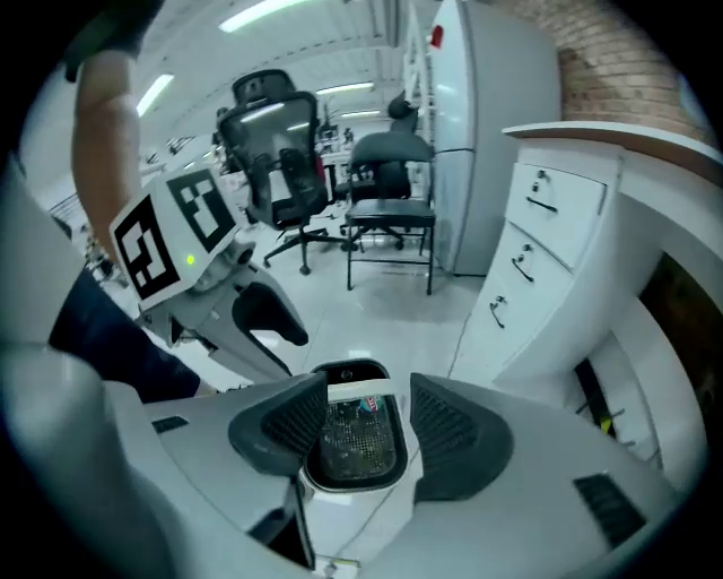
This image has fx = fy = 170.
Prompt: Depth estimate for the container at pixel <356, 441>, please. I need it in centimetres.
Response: 30.5

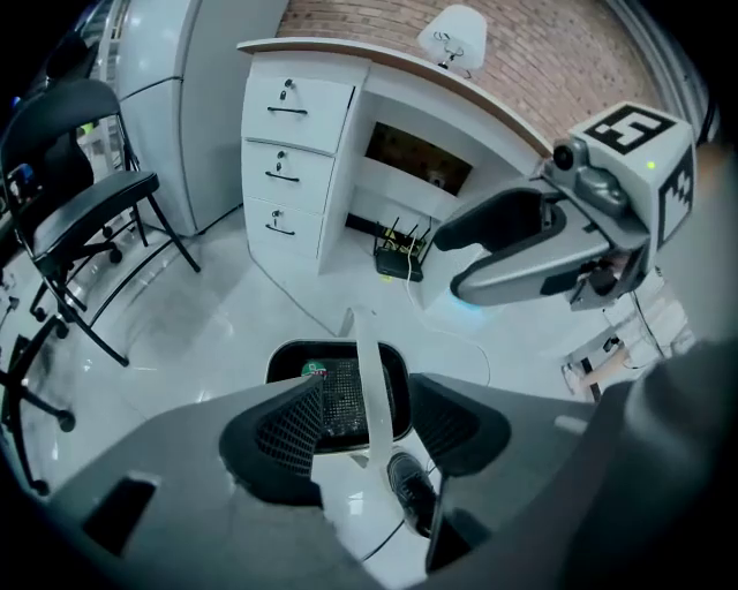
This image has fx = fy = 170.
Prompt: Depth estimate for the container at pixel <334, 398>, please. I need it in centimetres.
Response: 32.4

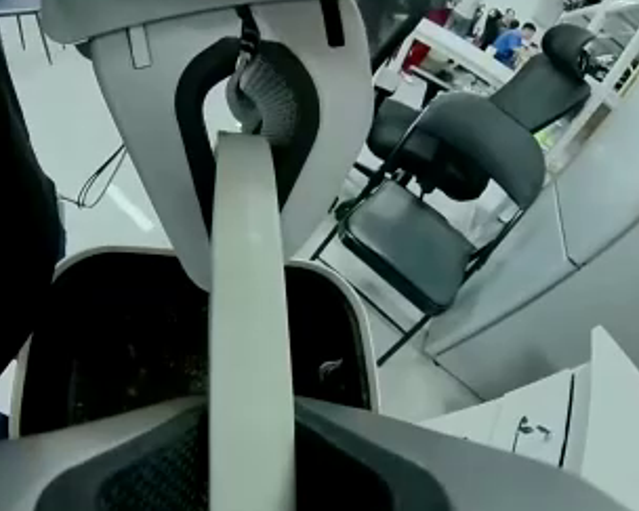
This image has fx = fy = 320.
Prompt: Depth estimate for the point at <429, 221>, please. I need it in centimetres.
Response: 106.9

